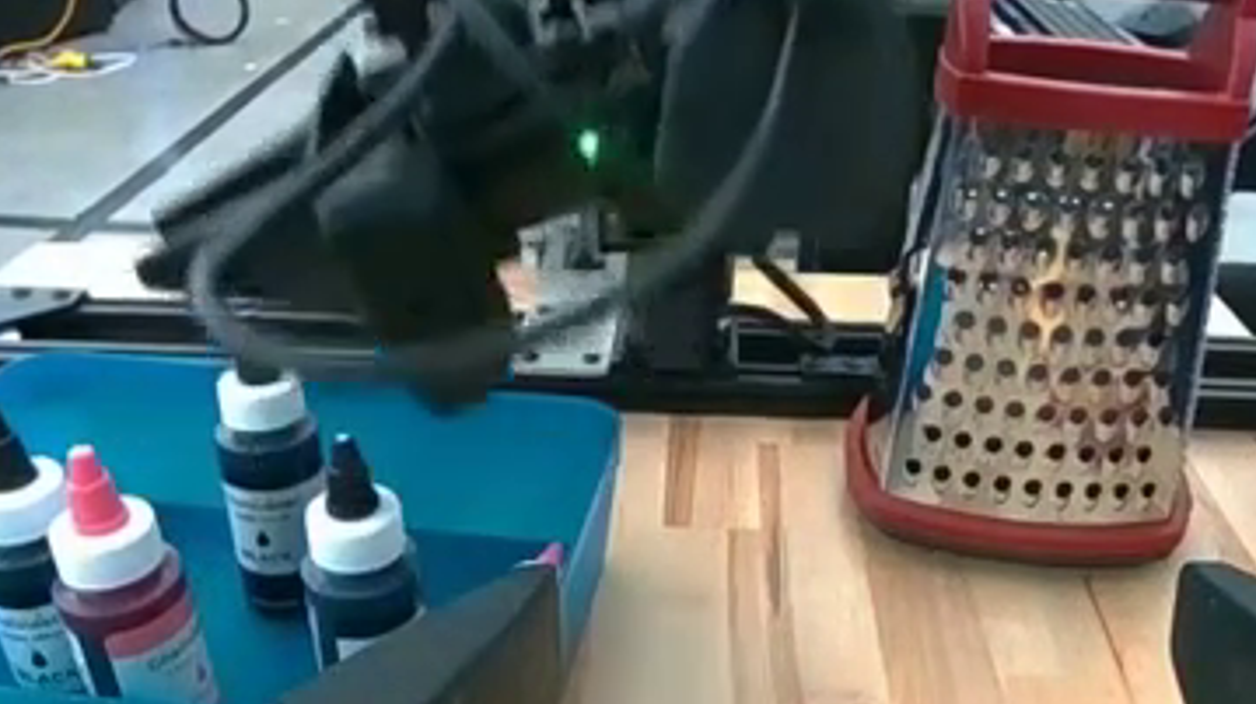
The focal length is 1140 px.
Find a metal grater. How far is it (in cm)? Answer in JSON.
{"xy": [1058, 288], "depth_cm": 44.2}
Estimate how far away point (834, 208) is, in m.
0.27
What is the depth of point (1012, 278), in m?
0.44
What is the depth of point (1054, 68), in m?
0.43
